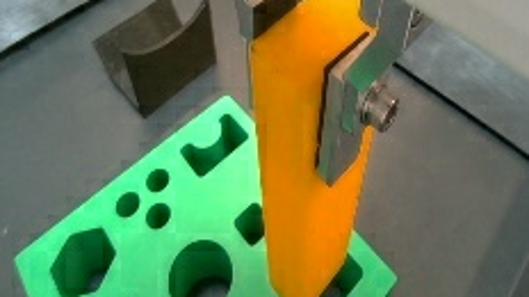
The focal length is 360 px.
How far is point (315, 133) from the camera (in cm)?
14.3
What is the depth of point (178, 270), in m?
0.31
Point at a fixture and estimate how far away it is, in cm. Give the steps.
Location: (158, 53)
Edge pixels: (115, 82), (210, 18)
Apparent size = sqrt((210 - 115)^2 + (82 - 18)^2) = 115 px
Real size ≈ 14.2 cm
Depth = focal length * real size / apparent size = 360 * 14.2 / 115 = 44.5 cm
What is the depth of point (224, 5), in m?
0.56
